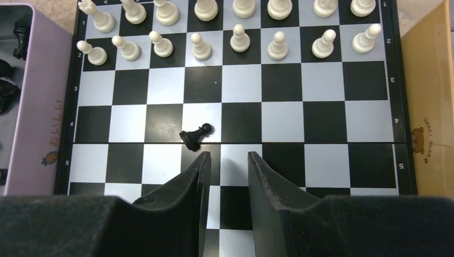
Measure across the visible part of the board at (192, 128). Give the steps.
True span ≈ 27.5 cm
Endpoints: (63, 128), (408, 128)
Span in pixels = 408 − 63 = 345 px
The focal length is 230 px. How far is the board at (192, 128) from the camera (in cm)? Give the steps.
Depth = focal length × true span / span in pixels = 230 × 27.5 / 345 = 18.3 cm
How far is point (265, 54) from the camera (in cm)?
18.8
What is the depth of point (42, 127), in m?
0.184
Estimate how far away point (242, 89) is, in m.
0.185
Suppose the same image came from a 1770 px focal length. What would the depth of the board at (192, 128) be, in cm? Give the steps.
Depth = focal length × true span / span in pixels = 1770 × 27.5 / 345 = 141.1 cm
